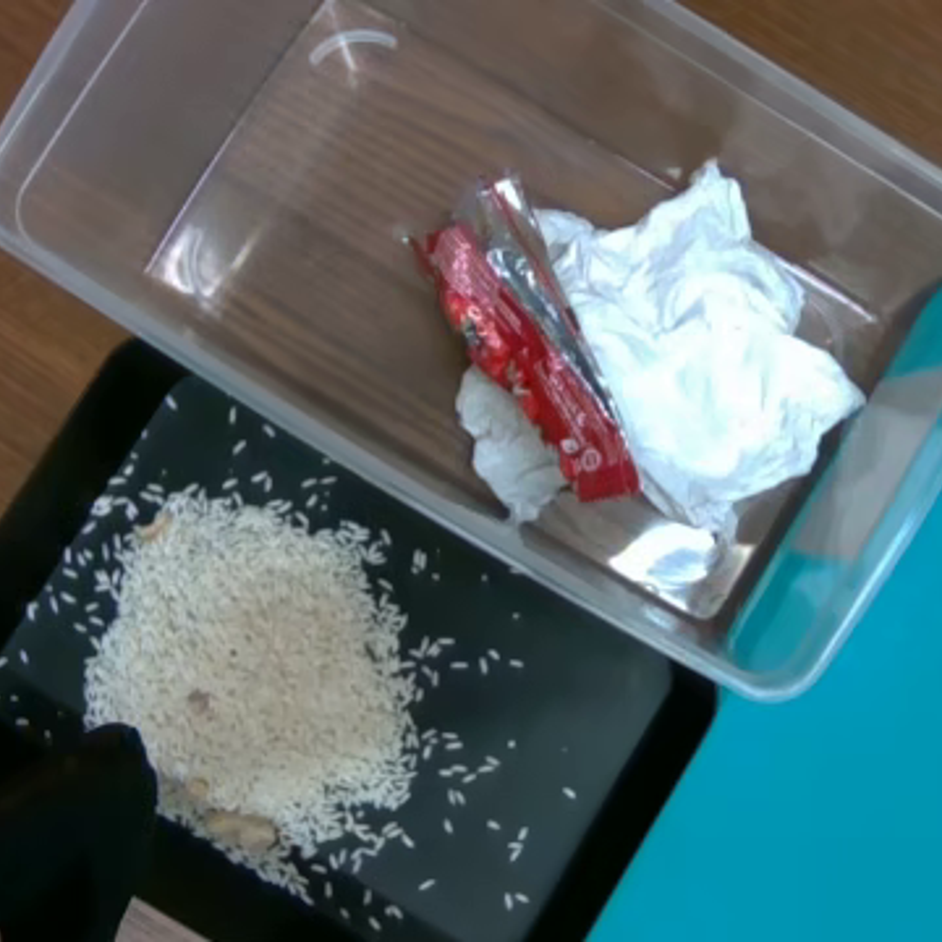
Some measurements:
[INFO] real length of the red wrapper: 12cm
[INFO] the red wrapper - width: 4cm
